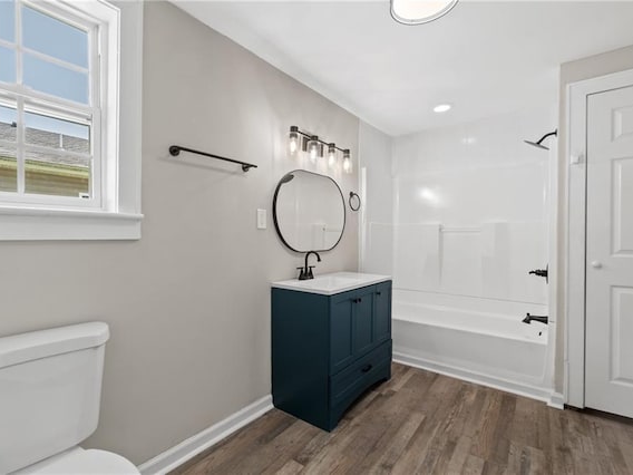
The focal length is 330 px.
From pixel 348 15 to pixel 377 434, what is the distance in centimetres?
230

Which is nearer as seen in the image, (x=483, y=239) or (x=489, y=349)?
(x=489, y=349)

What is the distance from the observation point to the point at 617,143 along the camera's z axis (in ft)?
6.98

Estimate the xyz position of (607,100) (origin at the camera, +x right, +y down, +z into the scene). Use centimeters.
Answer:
(180, -85, 215)

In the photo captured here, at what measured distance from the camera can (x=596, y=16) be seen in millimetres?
1798

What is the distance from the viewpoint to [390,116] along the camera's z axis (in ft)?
10.5

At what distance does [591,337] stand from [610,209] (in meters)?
0.82

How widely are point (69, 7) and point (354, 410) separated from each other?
2.56 metres

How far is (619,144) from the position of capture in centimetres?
213

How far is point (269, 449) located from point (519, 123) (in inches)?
132

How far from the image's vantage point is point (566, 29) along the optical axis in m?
1.91

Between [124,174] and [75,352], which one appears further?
[124,174]

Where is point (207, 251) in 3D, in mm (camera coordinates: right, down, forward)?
(-597, 76, 1796)

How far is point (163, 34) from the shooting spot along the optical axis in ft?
5.19

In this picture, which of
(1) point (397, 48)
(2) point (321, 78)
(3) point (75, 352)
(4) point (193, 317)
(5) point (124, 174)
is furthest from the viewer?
(2) point (321, 78)

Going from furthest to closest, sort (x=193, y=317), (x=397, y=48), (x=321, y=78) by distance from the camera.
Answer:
(x=321, y=78)
(x=397, y=48)
(x=193, y=317)

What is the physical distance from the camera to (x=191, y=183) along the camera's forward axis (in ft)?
5.63

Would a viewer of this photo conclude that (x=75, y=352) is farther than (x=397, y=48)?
No

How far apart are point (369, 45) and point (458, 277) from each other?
2433 millimetres

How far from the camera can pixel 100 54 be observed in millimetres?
1415

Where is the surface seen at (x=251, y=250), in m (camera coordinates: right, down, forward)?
(-0.41, 0.08, 2.06)

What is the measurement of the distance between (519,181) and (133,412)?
3467mm

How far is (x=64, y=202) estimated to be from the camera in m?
1.31
